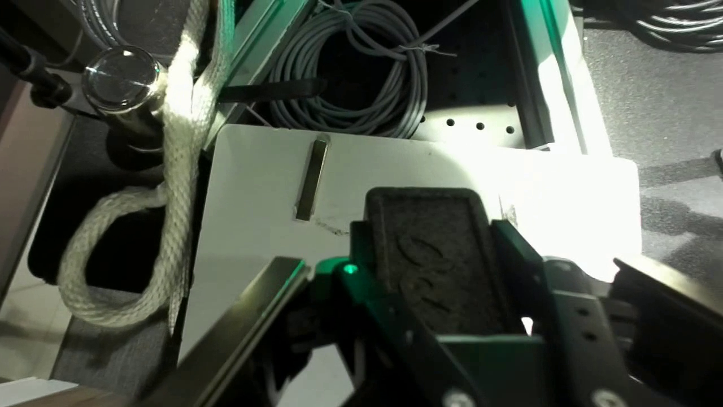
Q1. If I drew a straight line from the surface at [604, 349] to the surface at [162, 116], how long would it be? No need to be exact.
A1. 29 cm.

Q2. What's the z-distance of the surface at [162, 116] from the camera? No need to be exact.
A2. 29 cm.

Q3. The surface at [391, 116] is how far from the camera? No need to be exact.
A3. 35 cm.

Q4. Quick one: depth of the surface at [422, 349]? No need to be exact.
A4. 8 cm.

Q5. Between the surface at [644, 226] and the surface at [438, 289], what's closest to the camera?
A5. The surface at [438, 289].

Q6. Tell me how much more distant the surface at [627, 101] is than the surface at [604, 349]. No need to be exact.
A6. 28 cm.

